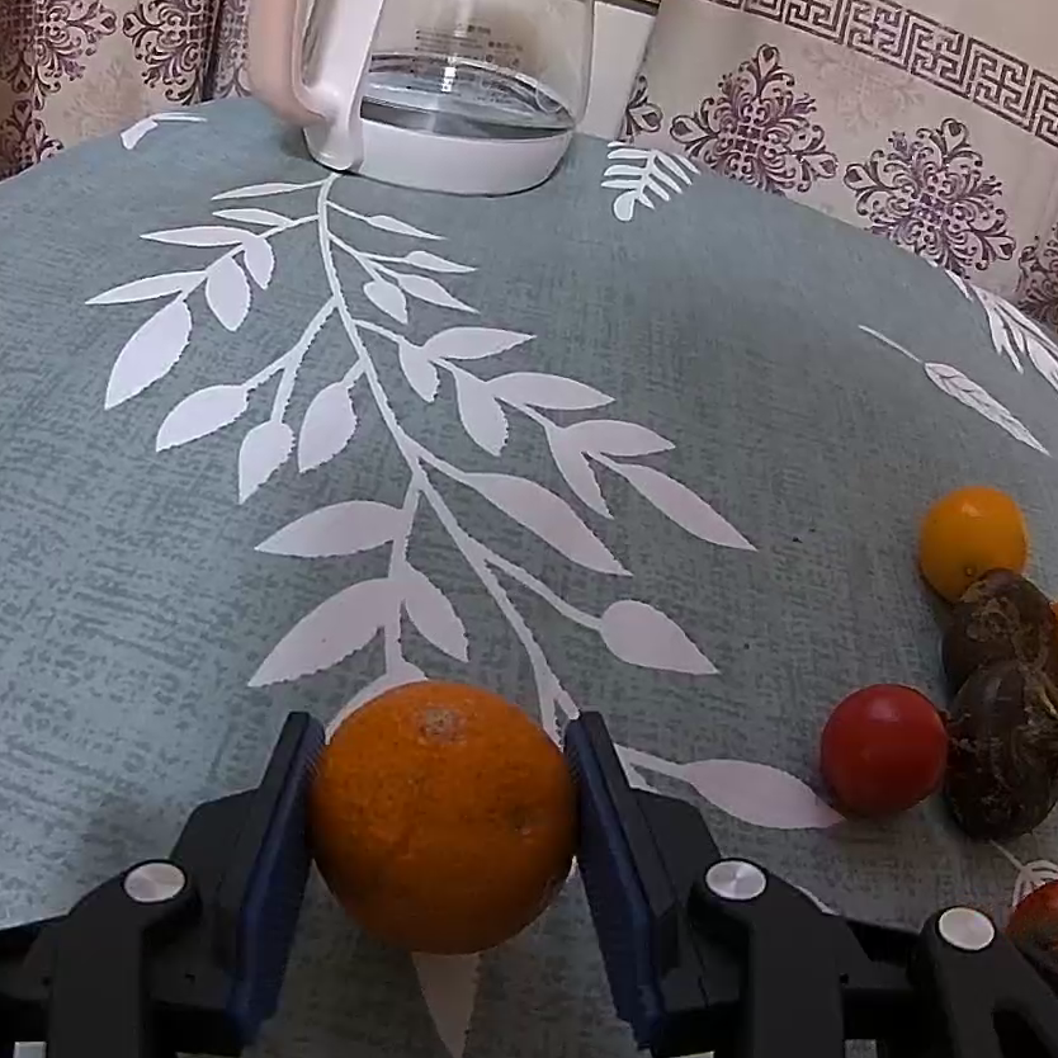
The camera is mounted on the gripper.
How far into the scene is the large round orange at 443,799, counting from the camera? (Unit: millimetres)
95

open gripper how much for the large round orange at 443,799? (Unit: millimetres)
36

